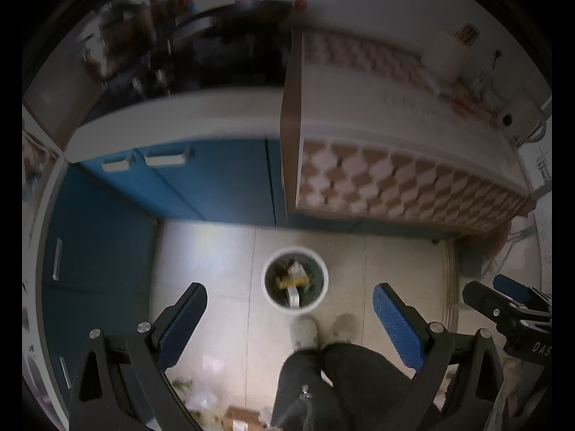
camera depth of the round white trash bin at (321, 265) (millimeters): 738
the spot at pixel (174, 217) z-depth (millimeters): 842
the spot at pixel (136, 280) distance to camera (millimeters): 793
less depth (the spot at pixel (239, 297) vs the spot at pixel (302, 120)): spot at pixel (302, 120)
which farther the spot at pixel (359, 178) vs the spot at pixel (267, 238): spot at pixel (267, 238)
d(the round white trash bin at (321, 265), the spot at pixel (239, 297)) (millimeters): 471
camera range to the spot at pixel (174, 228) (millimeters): 1033
